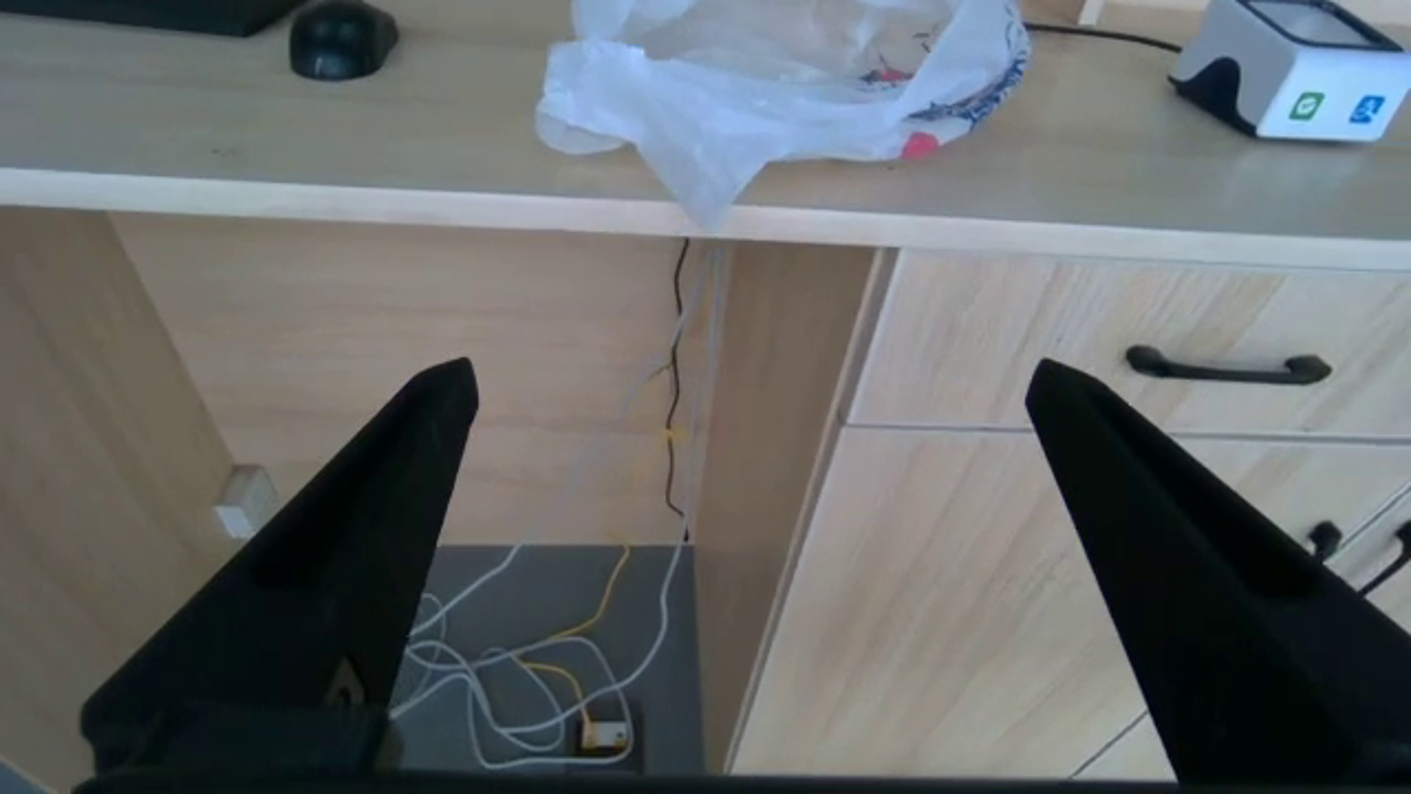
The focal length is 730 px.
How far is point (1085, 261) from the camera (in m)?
0.358
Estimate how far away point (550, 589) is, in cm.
116.7
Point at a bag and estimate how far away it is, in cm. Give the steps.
Location: (885, 98)
Edge pixels: (536, 113), (988, 113)
Apparent size = 988 - 536 = 452 px
Actual size ~ 21.5 cm
Distance from the camera = focal length * actual size / apparent size = 730 * 21.5 / 452 = 34.7 cm
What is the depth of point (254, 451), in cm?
104.2
